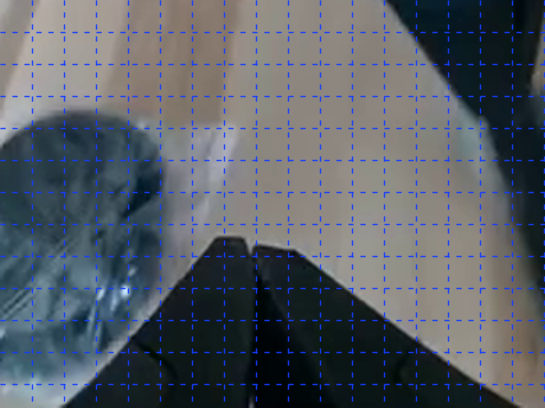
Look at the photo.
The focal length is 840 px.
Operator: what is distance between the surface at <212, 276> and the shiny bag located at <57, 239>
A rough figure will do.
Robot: Best guess: 186 mm.
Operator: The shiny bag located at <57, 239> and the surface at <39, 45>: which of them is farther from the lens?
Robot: Looks like the surface at <39, 45>.
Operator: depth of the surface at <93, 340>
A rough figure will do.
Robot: 249 mm from the camera.
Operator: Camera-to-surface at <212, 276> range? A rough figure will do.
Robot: That's 92 mm.
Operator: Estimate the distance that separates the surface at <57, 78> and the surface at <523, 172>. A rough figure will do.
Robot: About 170 mm, straight-line.
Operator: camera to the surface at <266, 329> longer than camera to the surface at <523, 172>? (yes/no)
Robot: No.
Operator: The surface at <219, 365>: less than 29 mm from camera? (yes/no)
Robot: No.
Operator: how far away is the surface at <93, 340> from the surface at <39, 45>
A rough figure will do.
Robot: It comes to 132 mm.
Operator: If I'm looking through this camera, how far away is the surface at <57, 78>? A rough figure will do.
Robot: Depth: 311 mm.
